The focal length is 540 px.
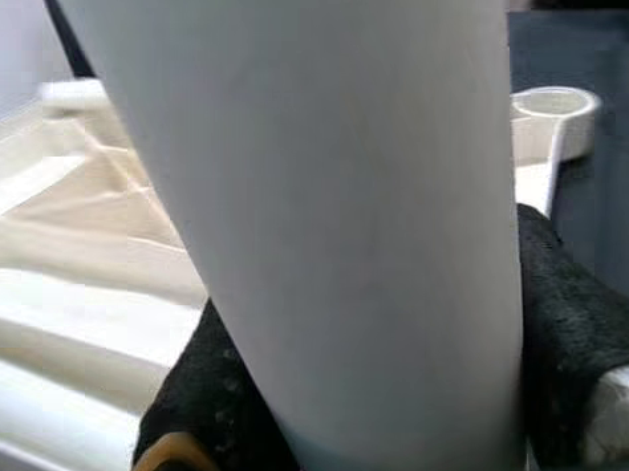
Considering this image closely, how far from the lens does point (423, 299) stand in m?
0.053

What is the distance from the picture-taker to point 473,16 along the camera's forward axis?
5.5 cm

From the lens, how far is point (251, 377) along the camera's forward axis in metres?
0.064

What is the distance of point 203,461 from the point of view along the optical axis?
57 millimetres

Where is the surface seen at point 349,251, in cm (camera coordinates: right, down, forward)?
(0.4, 0.2, 5.2)

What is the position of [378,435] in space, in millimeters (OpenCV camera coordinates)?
(7, 22, 59)

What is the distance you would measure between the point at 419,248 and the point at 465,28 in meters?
0.023

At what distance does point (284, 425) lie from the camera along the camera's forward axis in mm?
64

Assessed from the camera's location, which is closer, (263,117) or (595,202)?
(263,117)

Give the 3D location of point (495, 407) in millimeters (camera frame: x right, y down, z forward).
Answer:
(21, 20, 62)

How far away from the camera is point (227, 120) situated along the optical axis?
5.4cm

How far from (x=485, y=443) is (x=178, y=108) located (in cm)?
5.2

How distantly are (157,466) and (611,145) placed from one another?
0.350 m

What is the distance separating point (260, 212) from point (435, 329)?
0.070 ft

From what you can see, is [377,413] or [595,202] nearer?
[377,413]

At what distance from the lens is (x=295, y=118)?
0.052m

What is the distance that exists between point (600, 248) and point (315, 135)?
244 mm

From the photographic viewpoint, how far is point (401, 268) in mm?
52

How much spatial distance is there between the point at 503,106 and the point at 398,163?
14 millimetres

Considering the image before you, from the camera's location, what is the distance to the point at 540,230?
2.97 inches
